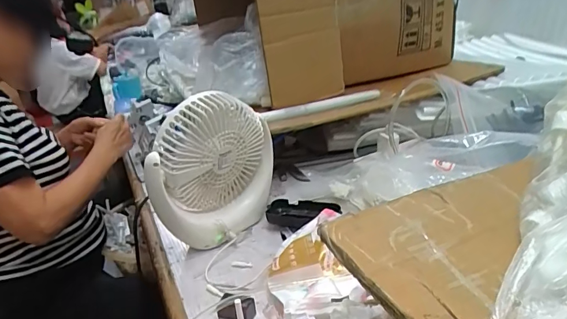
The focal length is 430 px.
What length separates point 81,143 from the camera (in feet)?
3.219

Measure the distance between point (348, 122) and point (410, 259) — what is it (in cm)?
57.2

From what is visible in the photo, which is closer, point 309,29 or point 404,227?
point 404,227

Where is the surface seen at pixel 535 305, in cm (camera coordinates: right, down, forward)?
(14.8, 8.6, 25.0)

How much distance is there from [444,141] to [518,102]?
0.847ft

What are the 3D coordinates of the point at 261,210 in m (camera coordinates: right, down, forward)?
(-0.035, 0.081, 0.671)

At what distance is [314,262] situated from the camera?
50.8 centimetres

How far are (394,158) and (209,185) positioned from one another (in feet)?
0.933

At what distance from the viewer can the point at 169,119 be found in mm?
559

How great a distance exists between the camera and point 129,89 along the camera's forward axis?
156.5cm

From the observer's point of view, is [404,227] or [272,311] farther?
[272,311]

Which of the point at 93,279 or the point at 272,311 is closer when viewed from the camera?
the point at 272,311

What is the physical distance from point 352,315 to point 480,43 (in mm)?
1078

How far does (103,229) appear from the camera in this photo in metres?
0.974

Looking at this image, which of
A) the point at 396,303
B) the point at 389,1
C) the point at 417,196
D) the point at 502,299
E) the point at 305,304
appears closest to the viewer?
the point at 502,299

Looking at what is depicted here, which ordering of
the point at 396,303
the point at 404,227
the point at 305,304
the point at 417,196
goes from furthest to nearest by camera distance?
the point at 305,304 → the point at 417,196 → the point at 404,227 → the point at 396,303

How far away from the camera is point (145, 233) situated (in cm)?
69.0

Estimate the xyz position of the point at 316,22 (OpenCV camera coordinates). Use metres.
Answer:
(0.061, -0.255, 0.791)

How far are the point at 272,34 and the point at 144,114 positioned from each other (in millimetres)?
438

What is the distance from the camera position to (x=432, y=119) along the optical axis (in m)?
0.840

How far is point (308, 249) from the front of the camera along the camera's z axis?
1.670ft

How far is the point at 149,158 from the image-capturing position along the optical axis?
55.8cm

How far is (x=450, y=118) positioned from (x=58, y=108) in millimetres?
2089
